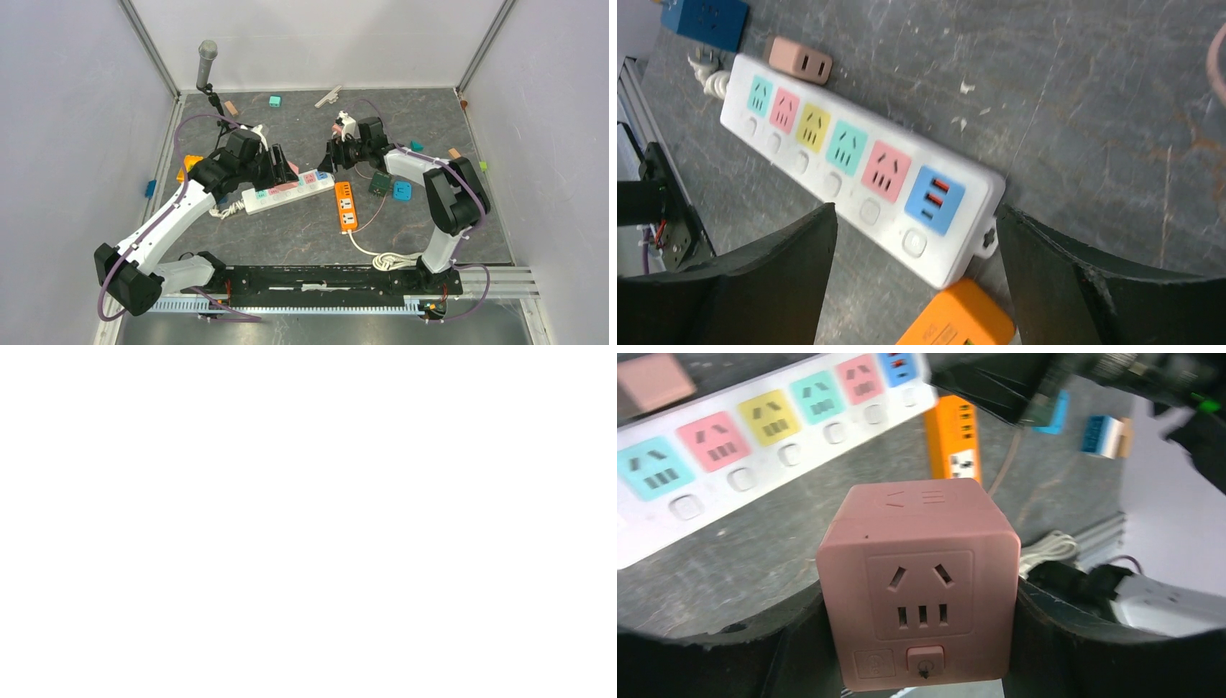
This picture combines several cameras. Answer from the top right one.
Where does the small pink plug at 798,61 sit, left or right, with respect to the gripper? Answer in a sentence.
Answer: Compared with the jaws, the small pink plug at 798,61 is off to the left.
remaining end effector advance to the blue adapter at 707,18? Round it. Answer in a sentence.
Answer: The gripper's remaining advance to be level with the blue adapter at 707,18 is 26 cm.
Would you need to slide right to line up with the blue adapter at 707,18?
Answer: No.
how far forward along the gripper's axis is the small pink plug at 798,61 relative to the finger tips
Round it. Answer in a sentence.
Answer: The gripper's remaining advance to be level with the small pink plug at 798,61 is 15 cm.
